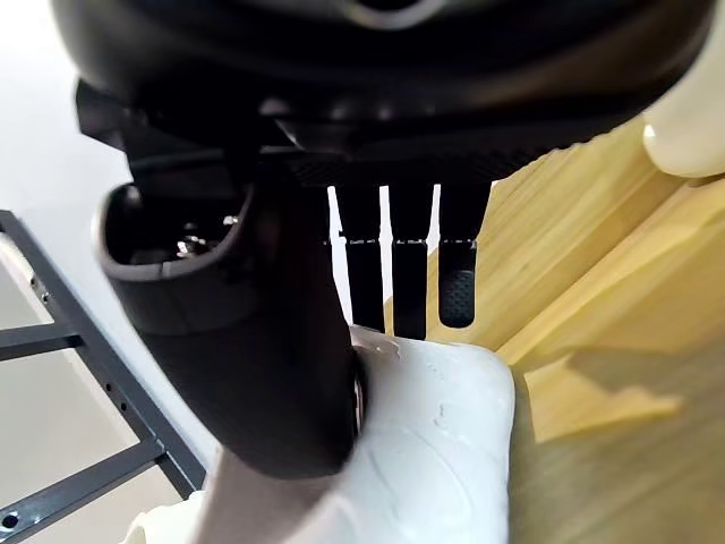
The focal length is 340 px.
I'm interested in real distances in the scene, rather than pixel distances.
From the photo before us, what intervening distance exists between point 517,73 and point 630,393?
9.2cm

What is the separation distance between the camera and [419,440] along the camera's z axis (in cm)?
9.0

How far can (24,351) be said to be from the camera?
1.379ft

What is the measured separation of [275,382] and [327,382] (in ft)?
0.041

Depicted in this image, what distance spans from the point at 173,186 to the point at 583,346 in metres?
0.130

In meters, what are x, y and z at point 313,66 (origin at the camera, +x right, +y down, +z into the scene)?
(-0.007, -0.025, 0.041)

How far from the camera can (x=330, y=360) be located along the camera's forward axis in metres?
0.071

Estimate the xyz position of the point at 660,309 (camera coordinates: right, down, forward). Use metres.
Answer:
(0.088, 0.010, 0.103)

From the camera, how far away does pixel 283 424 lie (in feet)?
0.225

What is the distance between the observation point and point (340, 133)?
0.051 metres

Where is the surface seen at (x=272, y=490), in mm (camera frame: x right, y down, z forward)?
(-24, 53, 85)

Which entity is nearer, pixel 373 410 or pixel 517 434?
pixel 373 410

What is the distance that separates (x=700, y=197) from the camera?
0.377ft

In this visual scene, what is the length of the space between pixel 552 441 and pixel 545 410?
0.042 feet

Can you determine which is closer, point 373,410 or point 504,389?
point 373,410

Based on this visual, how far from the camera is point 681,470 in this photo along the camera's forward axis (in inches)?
2.67

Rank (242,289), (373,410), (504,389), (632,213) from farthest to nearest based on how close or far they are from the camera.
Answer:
(632,213) → (504,389) → (373,410) → (242,289)

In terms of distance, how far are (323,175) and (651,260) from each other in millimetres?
121

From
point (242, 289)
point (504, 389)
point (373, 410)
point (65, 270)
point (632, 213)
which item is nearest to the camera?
point (242, 289)

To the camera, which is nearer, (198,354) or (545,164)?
(198,354)

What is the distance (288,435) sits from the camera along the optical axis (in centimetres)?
7.1

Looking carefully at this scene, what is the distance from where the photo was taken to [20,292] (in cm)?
50.8

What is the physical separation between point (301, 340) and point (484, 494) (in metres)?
0.068
